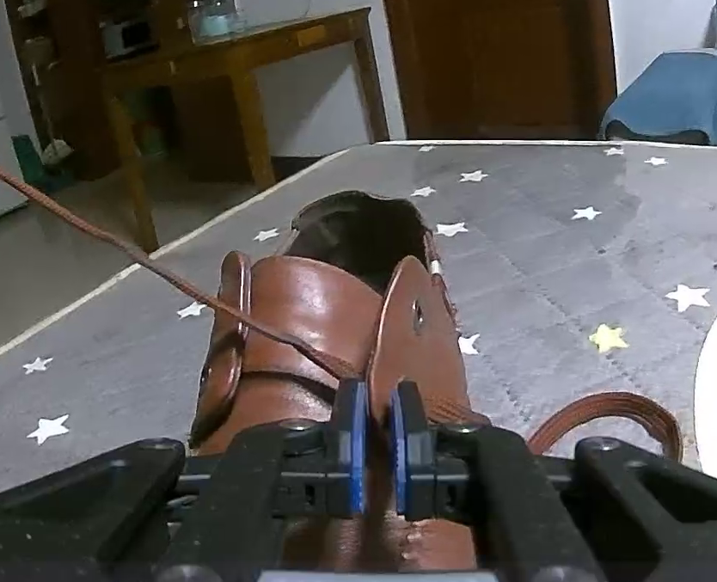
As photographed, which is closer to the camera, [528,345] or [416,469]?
[416,469]

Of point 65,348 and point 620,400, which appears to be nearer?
point 620,400

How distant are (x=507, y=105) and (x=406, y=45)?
47.3 cm

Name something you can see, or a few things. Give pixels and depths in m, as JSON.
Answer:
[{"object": "shoe", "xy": [329, 335], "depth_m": 0.190}]

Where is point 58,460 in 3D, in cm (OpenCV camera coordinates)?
(-15.2, 8.8, 29.2)

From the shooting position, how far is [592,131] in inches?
89.25

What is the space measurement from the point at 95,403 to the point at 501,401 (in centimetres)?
22.0

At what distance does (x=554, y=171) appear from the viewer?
538 millimetres

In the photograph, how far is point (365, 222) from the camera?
295 millimetres

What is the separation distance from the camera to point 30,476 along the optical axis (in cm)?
28.4

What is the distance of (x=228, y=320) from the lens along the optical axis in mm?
194

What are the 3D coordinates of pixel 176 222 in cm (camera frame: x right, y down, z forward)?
(-82.9, -30.5, 282.3)

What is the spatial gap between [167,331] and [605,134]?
43.02 inches

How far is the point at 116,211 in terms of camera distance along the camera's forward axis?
314.8cm

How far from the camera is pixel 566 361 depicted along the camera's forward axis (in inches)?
11.62

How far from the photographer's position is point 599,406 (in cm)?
25.7

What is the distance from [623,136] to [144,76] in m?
1.66

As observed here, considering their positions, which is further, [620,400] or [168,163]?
[168,163]
